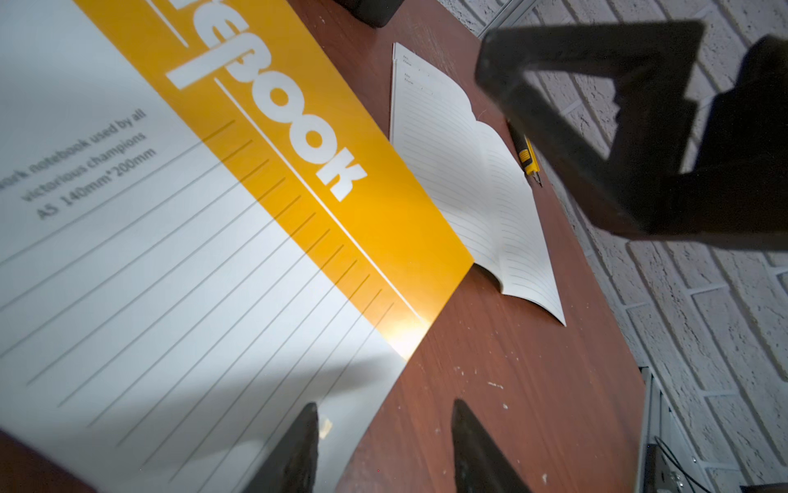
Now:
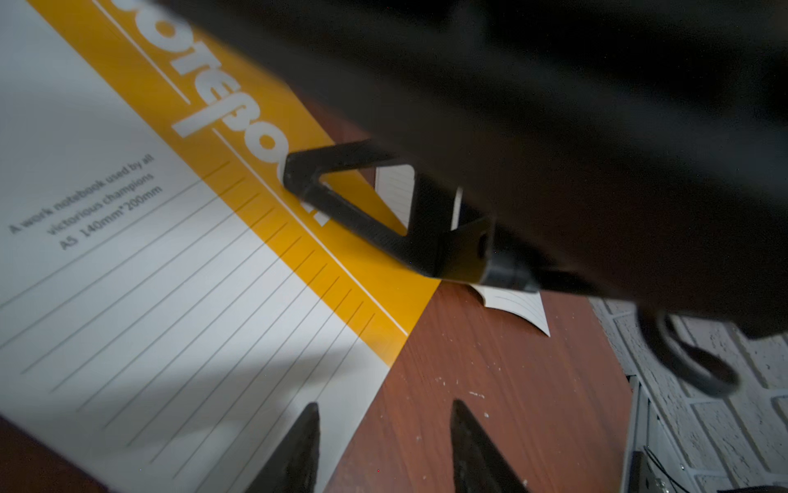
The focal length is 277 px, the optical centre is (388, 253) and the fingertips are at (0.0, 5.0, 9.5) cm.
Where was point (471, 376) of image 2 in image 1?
[489, 365]
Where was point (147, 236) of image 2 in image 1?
[139, 207]
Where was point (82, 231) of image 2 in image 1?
[64, 199]
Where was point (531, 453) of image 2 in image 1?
[550, 446]
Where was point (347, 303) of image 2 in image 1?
[363, 291]
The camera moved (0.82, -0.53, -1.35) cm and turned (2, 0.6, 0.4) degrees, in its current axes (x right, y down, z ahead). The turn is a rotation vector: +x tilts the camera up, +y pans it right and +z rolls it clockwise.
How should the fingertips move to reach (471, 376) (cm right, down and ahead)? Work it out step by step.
In image 1: (489, 365)
Lens distortion: small
Corrected for the turn = (489, 365) rotated by (-2, -0.6, -0.4) degrees = (488, 375)
Shift in x = 488 − 471 = 17 px
Pixels from centre = 488 − 388 = 100 px
Depth = (focal length × move right − pixels from centre × move ahead) / shift = (277 × 0.82 − 100 × (-1.35)) / 17 = (227.14 − (-135)) / 17 = 362.14 / 17 = 21.3 cm
Right of the camera ≈ 6.4 cm
Down from the camera ≈ 8.8 cm
From the fingertips = (right, down, depth) − fingertips = (6.4, 8.8, 21.3) − (0.0, 5.0, 9.5) = (6.4, 3.8, 11.8) cm
Would closing now pinch that exact spot? no
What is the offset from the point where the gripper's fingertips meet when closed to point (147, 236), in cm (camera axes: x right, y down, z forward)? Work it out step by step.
In image 1: (139, 207)
Lens distortion: small, but non-square pixels can throw off triangulation
Depth by eye ≈ 10.8 cm
Right of the camera = (x − centre x) × depth / focal length = (147 − 388) × 10.8 / 277 = -9.4 cm
Down from the camera = (y − centre y) × depth / focal length = (236 − 253) × 10.8 / 277 = -0.7 cm
From the fingertips = (right, down, depth) − fingertips = (-9.4, -0.7, 10.8) − (0.0, 5.0, 9.5) = (-9.4, -5.7, 1.3) cm
Would closing now pinch that exact spot? no
